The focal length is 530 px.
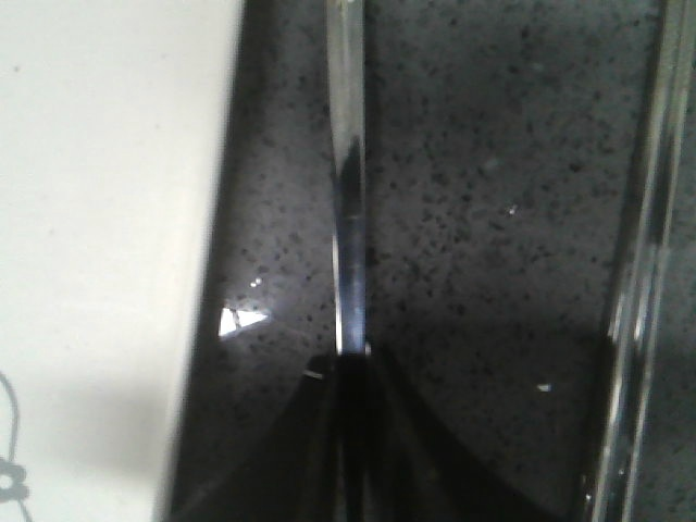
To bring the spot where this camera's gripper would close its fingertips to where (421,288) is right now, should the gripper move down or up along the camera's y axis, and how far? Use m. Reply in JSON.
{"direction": "up", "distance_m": 0.022}

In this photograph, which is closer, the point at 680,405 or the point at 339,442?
the point at 339,442

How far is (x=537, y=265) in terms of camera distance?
12.8 centimetres

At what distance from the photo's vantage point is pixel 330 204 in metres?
0.12

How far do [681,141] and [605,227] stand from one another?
0.03 meters

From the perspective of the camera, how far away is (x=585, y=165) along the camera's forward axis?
0.13 meters

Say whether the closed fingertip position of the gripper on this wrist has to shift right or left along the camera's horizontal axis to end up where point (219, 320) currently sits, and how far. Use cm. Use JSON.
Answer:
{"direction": "left", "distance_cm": 3.2}

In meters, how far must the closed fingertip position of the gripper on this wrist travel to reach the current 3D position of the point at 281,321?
0.03

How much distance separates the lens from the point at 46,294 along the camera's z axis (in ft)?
0.40

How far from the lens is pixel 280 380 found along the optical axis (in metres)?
0.13

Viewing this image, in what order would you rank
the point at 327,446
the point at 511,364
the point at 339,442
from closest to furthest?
the point at 327,446
the point at 339,442
the point at 511,364

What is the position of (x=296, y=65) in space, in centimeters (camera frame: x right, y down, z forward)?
(-1.1, -4.2, 12.2)

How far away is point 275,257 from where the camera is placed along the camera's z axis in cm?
12.5

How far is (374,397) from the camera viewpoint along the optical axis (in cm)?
9.8

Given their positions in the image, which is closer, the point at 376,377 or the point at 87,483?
the point at 376,377

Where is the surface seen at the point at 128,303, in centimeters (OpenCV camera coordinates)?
(-4.9, 1.3, 12.3)

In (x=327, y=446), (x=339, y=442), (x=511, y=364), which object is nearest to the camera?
(x=327, y=446)

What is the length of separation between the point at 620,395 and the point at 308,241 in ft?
0.27

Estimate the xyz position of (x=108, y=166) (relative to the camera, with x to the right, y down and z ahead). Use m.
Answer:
(-0.053, -0.018, 0.121)

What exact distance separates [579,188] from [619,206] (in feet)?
0.03

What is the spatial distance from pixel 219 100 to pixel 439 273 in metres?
0.06

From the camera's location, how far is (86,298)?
12.3 centimetres

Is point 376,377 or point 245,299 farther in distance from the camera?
point 245,299

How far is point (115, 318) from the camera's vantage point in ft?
0.41

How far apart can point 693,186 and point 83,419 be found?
153 millimetres

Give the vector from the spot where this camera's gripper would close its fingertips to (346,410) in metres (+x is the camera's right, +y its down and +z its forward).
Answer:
(-0.003, 0.005, 0.005)

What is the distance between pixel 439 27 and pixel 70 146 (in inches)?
3.45
